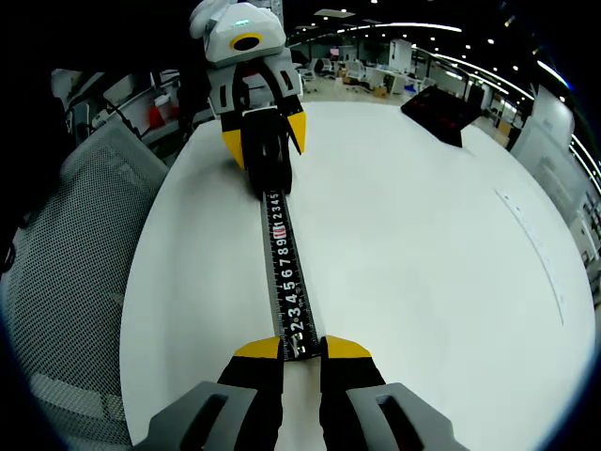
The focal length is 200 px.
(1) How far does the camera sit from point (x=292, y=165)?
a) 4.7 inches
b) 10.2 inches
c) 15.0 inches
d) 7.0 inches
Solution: b
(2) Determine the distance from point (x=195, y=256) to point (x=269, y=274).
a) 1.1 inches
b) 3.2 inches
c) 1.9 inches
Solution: b
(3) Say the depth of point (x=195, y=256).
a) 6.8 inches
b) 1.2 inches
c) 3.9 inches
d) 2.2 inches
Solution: a
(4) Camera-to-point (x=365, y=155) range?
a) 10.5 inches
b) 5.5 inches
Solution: a
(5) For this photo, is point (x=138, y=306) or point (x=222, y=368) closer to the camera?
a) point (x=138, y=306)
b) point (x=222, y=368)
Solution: b
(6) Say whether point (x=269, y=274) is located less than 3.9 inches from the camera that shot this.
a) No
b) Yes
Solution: a
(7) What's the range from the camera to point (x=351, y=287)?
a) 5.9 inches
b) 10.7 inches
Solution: a
